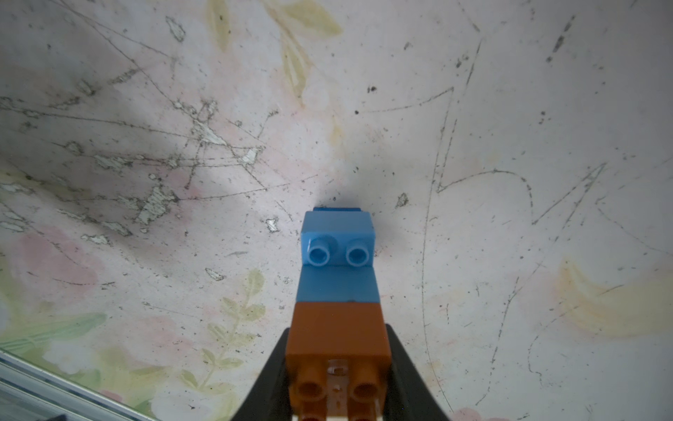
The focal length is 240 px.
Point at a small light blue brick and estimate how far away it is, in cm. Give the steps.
Pixel: (337, 233)
Edge pixels: (301, 237), (374, 237)
Size in pixels = 374 - 301 = 73 px
Physical size ≈ 3.2 cm
Distance = focal length × physical size / size in pixels = 240 × 3.2 / 73 = 10.5 cm
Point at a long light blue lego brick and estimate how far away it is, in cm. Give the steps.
Pixel: (328, 284)
Edge pixels: (299, 283), (376, 284)
Size in pixels = √((376 - 299)² + (284 - 283)²) = 77 px
Physical size ≈ 3.1 cm
Distance = focal length × physical size / size in pixels = 240 × 3.1 / 77 = 9.7 cm
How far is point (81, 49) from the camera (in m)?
0.12
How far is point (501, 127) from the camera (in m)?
0.14
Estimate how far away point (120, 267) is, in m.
0.18
